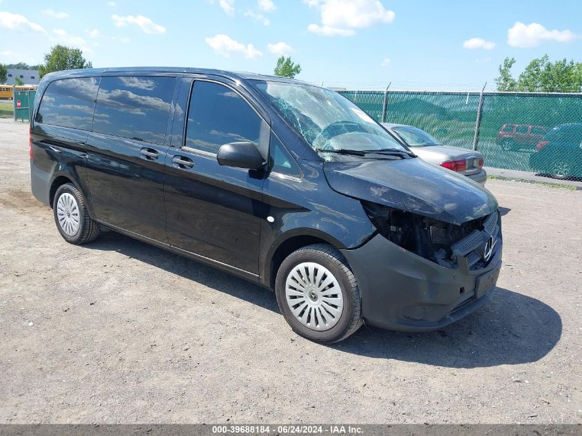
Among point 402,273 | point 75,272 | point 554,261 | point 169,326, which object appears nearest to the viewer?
point 402,273

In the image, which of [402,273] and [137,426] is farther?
[402,273]

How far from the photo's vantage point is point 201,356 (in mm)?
3402

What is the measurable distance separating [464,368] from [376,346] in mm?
638

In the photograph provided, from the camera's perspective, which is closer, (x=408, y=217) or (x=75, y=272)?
(x=408, y=217)

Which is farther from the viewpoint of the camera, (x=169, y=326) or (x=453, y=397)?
(x=169, y=326)

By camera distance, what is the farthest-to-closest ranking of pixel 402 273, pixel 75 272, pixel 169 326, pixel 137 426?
pixel 75 272, pixel 169 326, pixel 402 273, pixel 137 426

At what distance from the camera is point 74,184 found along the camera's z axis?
5438 mm

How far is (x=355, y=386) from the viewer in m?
3.13

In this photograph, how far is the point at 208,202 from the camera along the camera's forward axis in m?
4.07

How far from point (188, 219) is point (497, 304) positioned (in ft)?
9.65

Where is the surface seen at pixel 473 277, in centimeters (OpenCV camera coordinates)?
(132, 43, 350)

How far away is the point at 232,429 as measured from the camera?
105 inches

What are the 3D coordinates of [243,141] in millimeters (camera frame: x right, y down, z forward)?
(-381, -613, 3895)

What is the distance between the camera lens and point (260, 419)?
2760 millimetres

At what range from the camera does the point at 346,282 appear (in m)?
3.39

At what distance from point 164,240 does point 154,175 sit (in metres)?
0.61

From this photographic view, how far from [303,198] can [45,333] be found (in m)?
2.18

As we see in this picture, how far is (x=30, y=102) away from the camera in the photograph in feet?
84.4

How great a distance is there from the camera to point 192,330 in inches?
148

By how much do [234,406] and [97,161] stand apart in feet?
10.5

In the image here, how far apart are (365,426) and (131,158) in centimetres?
321

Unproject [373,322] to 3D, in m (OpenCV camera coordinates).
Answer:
(0.58, 0.74, 3.42)
